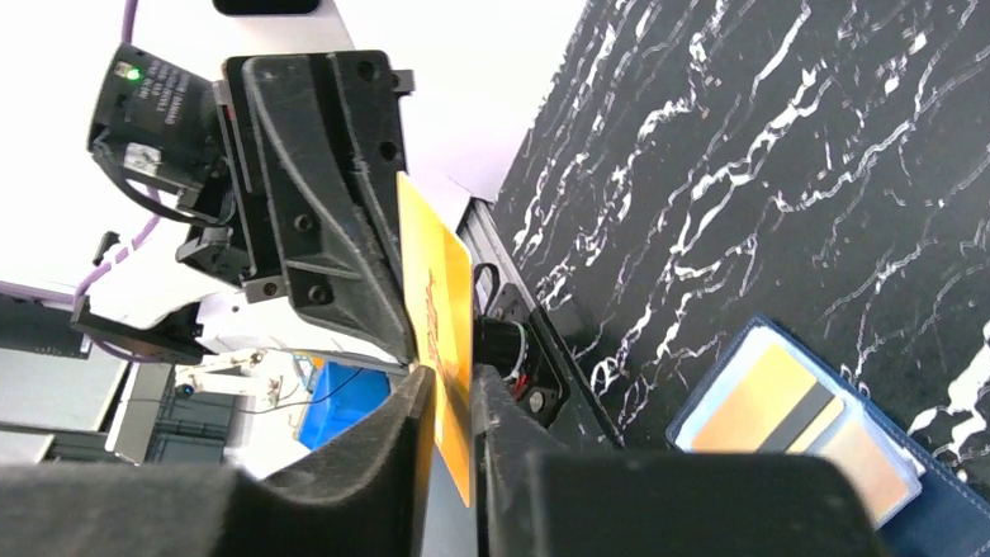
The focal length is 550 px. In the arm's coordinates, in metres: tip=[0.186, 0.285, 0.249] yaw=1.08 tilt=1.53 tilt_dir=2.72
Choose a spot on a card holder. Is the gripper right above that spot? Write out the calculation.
Card holder: pixel (947, 533)
Going straight down, the gripper lands at: (902, 478)
Offset right in the image ≈ 0.001 m
Offset up in the image ≈ -0.020 m
Image right, in the arm's axes = (cos(yaw), sin(yaw)) = (cos(1.08), sin(1.08)) = (0.471, 0.882)
Image up, in the arm's axes = (-sin(yaw), cos(yaw)) = (-0.882, 0.471)
Move = offset right × image right + offset up × image up = 0.001 × (0.471, 0.882) + (-0.020) × (-0.882, 0.471) = (0.018, -0.009) m
Target = tip + move = (0.186, 0.285) + (0.018, -0.009) = (0.204, 0.276) m
Length of the move = √(0.018² + (-0.009)²) = 0.02012 m
Lined up (within 0.02 m)? 0.02012 ≥ 0.02, so no
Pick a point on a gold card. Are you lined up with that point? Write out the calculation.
Gold card: pixel (436, 259)
Going straight down, the gripper lands at: (902, 478)
Offset right in the image ≈ 0.025 m (measured in the arm's xy plane; from this camera angle, the point appears left of the landing spot)
Offset up in the image ≈ 0.017 m
Image right, in the arm's axes = (cos(yaw), sin(yaw)) = (cos(1.08), sin(1.08)) = (0.471, 0.882)
Image up, in the arm's axes = (-sin(yaw), cos(yaw)) = (-0.882, 0.471)
Move = offset right × image right + offset up × image up = 0.025 × (0.471, 0.882) + 0.017 × (-0.882, 0.471) = (-0.003, 0.030) m
Target = tip + move = (0.186, 0.285) + (-0.003, 0.030) = (0.183, 0.315) m
Length of the move = √((-0.003)² + 0.030²) = 0.030 m
Lined up (within 0.02 m)? 0.030 ≥ 0.02, so no
